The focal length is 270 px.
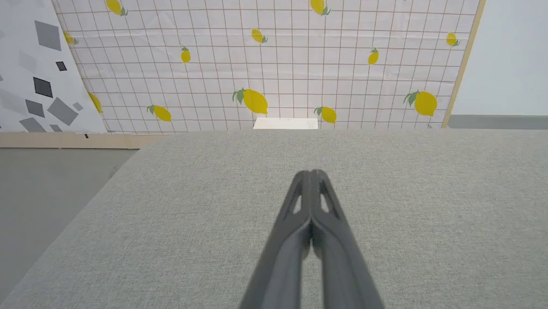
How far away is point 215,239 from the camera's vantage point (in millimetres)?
248

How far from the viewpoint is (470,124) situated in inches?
39.62

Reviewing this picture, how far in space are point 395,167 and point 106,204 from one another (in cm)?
33.7

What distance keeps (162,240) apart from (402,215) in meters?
0.23

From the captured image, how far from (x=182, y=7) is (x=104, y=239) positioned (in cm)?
69.2

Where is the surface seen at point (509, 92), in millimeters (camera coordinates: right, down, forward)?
(903, -241, 935)

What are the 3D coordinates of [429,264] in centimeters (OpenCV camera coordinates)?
(12.4, 8.8, 20.1)

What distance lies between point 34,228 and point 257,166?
0.78 meters

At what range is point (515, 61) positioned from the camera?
2.872 ft

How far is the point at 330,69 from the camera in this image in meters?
0.81

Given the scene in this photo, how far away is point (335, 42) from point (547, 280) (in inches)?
28.39

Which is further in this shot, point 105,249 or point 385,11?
point 385,11

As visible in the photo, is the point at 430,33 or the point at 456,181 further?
the point at 430,33

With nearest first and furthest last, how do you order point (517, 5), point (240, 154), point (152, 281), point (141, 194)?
point (152, 281), point (141, 194), point (240, 154), point (517, 5)

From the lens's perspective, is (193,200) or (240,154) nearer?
(193,200)

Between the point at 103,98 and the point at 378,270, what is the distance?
1014 mm

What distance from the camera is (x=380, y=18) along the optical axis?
2.352 ft

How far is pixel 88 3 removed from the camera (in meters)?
0.78

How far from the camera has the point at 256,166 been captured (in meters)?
0.34

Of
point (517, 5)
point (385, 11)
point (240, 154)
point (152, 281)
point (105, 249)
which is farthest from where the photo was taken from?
point (517, 5)

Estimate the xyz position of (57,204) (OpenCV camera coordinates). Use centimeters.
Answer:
(-63.8, 14.8, 82.9)

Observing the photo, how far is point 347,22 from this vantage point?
0.73 meters

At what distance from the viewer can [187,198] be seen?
0.984 feet
